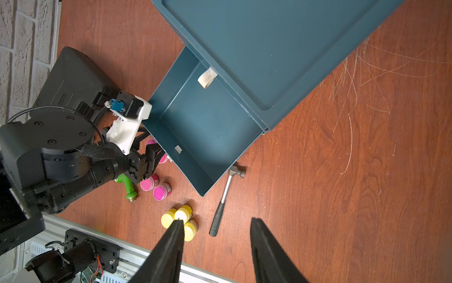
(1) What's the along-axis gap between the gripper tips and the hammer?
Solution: Around 19 cm
